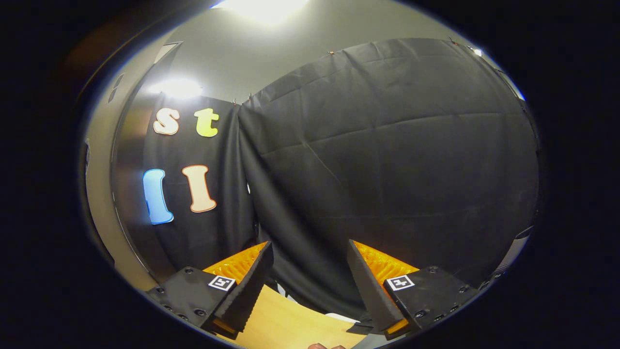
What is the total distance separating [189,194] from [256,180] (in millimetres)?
434

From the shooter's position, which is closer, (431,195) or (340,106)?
(431,195)

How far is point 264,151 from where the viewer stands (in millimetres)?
850

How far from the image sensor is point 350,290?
60.6cm

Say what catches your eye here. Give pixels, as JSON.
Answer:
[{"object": "wooden tabletop", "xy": [286, 324]}]

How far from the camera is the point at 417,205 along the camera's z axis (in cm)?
41.8

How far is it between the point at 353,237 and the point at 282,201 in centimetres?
42.2

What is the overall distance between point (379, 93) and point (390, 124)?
15.0 centimetres

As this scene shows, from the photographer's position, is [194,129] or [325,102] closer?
[325,102]

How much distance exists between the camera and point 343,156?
1.893 feet

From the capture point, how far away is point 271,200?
0.844m

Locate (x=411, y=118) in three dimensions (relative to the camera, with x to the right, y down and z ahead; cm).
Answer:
(34.2, -22.9, 40.4)

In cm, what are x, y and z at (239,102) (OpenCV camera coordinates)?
(-67.4, -80.7, 117.5)

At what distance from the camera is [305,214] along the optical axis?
0.715 metres

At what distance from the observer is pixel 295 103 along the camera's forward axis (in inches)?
27.95

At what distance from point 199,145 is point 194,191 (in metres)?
0.344

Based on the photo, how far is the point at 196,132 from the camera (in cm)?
77.9

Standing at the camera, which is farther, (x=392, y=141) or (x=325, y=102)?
(x=325, y=102)
